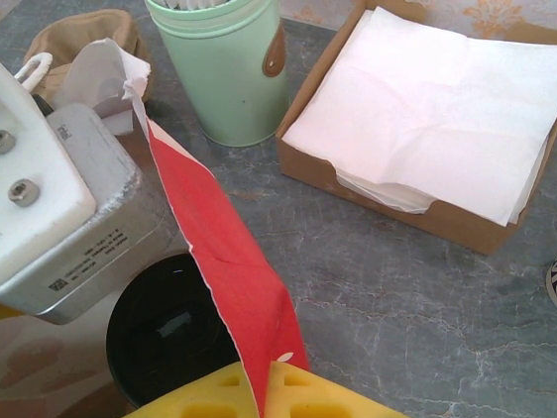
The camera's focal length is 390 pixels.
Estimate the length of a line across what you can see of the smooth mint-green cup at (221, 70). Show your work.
True size ≈ 9.8 cm
Endpoints: (177, 74), (284, 66)
Size in pixels = √((284 − 177)² + (74 − 66)²) = 107 px
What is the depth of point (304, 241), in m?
0.36
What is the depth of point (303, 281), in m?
0.34
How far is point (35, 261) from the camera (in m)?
0.08
